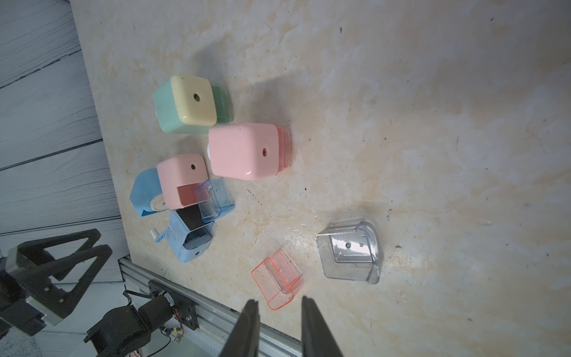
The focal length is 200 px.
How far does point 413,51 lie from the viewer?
0.566ft

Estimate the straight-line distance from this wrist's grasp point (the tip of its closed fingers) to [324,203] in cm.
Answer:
16.2

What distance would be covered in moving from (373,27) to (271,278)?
12.57 inches

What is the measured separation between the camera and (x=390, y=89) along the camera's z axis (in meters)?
0.187

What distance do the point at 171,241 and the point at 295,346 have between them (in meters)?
0.269

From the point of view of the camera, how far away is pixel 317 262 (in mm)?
268

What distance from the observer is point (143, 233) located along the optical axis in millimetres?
543

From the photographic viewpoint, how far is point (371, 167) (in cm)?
20.8

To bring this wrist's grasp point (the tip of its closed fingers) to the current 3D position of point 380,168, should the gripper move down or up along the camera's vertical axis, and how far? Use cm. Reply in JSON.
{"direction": "up", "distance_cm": 7.1}

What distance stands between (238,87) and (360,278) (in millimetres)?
272

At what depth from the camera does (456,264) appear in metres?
0.186

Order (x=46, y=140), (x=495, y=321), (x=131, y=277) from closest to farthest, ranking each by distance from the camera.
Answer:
(x=495, y=321)
(x=46, y=140)
(x=131, y=277)

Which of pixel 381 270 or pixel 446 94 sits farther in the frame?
pixel 381 270

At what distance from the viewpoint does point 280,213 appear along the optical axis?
11.18 inches

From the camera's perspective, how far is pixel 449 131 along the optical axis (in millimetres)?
170

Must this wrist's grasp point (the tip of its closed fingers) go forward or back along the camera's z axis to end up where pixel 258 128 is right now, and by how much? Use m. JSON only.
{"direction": "forward", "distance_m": 0.104}

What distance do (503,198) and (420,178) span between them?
5.7cm

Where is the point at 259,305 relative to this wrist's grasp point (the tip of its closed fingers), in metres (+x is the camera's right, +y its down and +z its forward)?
(-0.038, 0.135, 0.252)

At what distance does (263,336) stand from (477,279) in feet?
1.053

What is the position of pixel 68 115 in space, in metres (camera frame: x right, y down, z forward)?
(-0.586, -0.192, 0.549)

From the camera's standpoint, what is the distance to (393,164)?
0.197 m

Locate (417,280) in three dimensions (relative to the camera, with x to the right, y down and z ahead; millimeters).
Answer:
(141, 88, 207)

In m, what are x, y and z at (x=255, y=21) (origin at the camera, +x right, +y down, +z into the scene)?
(-0.033, -0.194, 0.247)

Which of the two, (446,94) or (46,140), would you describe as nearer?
(446,94)

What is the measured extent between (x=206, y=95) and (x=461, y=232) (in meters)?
0.304

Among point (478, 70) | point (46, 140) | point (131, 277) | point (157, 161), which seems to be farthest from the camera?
point (131, 277)

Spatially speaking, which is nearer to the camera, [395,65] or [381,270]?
[395,65]
